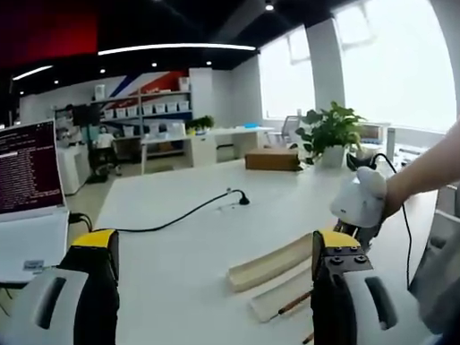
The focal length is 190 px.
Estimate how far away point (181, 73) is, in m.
5.48
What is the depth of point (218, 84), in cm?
592.0
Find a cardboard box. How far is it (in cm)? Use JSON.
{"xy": [262, 159], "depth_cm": 98.7}
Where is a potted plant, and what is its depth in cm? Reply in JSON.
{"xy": [332, 130], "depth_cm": 88.2}
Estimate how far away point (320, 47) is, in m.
2.67
